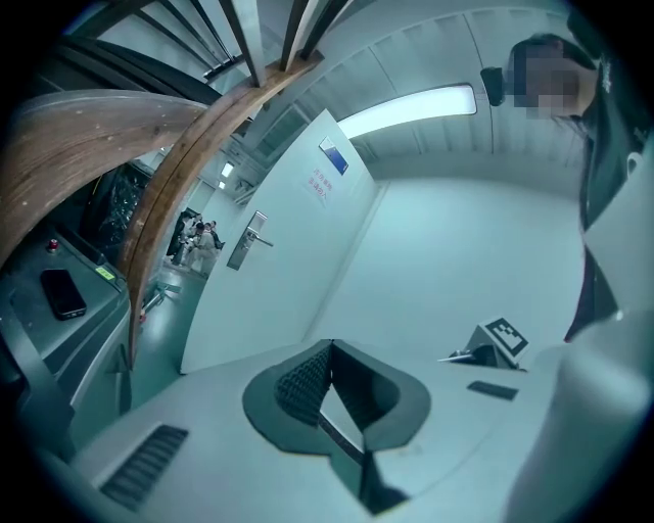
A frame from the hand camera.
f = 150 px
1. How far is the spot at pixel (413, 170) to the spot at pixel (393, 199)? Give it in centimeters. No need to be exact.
I'd say 41 cm.
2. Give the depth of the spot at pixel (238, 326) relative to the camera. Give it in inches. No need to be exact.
Estimated at 34 in.
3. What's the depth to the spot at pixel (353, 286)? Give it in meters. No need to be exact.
I'd say 1.22 m.
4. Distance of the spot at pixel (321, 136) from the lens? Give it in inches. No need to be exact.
Approximately 34 in.
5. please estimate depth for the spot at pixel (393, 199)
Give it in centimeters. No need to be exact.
About 127 cm.
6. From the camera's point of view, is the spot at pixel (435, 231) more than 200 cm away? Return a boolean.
False
